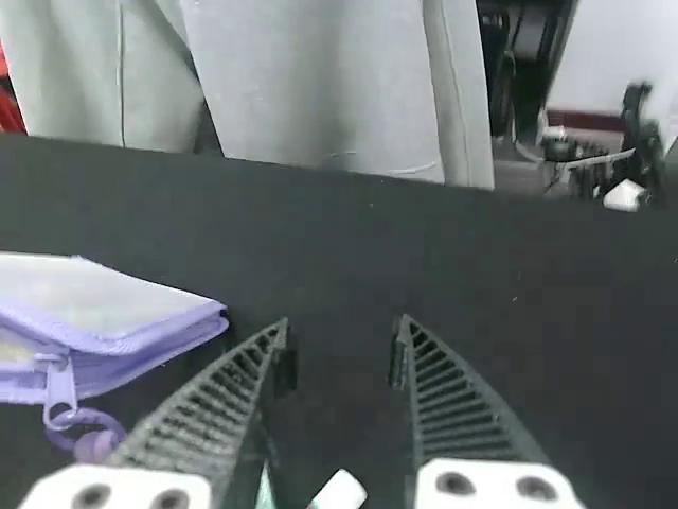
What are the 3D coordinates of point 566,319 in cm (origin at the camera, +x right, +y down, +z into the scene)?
(15.4, 4.6, 31.8)

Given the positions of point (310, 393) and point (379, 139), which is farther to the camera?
point (379, 139)

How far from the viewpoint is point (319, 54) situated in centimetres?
65.4

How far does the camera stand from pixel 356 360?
1.038 feet

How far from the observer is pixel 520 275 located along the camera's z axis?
1.132 feet

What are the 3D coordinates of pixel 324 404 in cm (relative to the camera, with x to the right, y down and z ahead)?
(-0.5, 9.6, 29.9)

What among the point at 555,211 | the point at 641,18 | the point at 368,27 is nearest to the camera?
the point at 555,211

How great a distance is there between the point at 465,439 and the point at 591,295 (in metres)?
0.28

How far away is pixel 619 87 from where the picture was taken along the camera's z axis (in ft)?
5.85

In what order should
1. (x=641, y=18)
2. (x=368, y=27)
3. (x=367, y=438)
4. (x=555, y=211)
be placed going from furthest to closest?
(x=641, y=18) → (x=368, y=27) → (x=555, y=211) → (x=367, y=438)

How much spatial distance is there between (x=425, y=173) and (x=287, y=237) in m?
0.40

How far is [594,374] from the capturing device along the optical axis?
0.959ft

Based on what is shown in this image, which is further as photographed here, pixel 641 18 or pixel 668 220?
pixel 641 18

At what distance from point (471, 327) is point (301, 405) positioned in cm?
12.4

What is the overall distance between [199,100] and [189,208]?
0.41 meters

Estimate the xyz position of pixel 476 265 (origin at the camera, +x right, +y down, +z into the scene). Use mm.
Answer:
(106, 12, 355)

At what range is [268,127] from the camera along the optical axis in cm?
70.6

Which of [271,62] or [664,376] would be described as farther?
[271,62]

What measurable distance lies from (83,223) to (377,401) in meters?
0.32

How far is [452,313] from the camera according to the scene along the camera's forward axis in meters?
0.33

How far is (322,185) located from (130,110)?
0.48m

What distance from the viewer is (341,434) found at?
28.6 cm

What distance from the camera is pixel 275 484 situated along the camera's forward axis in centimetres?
27.2
